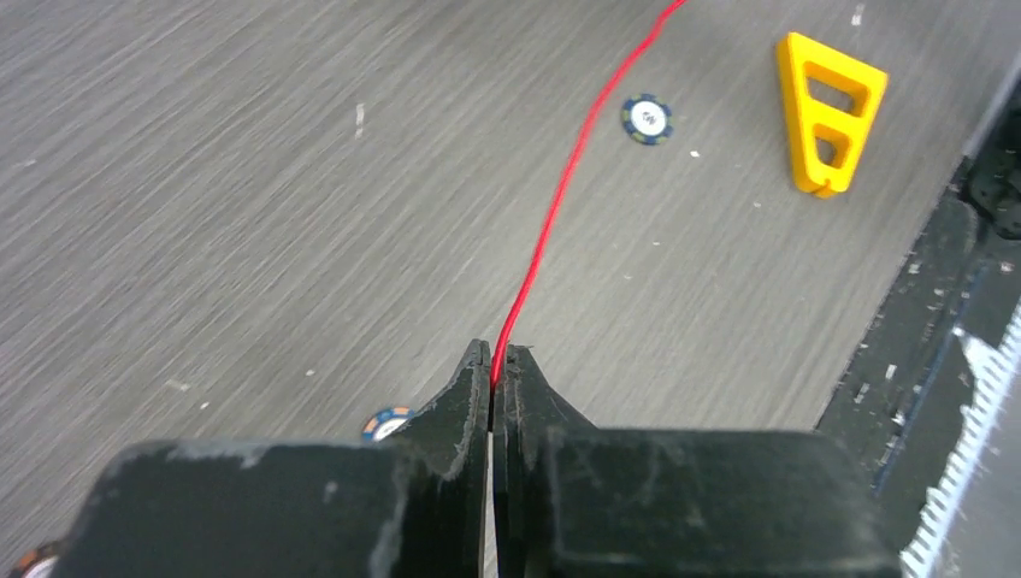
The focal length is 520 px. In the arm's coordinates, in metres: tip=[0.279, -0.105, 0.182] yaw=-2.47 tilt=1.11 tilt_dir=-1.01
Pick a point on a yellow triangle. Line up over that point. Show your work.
Yellow triangle: at (828, 114)
Going straight down, the gripper lands at: (441, 384)
Error right in the picture ≈ 0.298 m
Error up in the picture ≈ 0.211 m
Picture right, in the arm's axes = (cos(yaw), sin(yaw)) = (cos(-2.47), sin(-2.47)) = (-0.783, -0.622)
Picture up, in the arm's axes = (-sin(yaw), cos(yaw)) = (0.622, -0.783)
Move = error right × picture right + error up × picture up = 0.298 × (-0.783, -0.622) + 0.211 × (0.622, -0.783) = (-0.102, -0.351) m
New position = tip + move = (0.279, -0.105) + (-0.102, -0.351) = (0.177, -0.456) m
Length of the move = √((-0.102)² + (-0.351)²) = 0.366 m
Lined up to begin with (within 0.02 m)? 0.366 ≥ 0.02, so no
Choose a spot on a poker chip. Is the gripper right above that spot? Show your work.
Poker chip: at (648, 118)
Going straight down, the gripper lands at: (441, 384)
Error right in the picture ≈ 0.145 m
Error up in the picture ≈ 0.192 m
Picture right, in the arm's axes = (cos(yaw), sin(yaw)) = (cos(-2.47), sin(-2.47)) = (-0.783, -0.622)
Picture up, in the arm's axes = (-sin(yaw), cos(yaw)) = (0.622, -0.783)
Move = error right × picture right + error up × picture up = 0.145 × (-0.783, -0.622) + 0.192 × (0.622, -0.783) = (0.006, -0.241) m
New position = tip + move = (0.279, -0.105) + (0.006, -0.241) = (0.285, -0.346) m
Length of the move = √(0.006² + (-0.241)²) = 0.241 m
Lined up (within 0.02 m)? 0.241 ≥ 0.02, so no
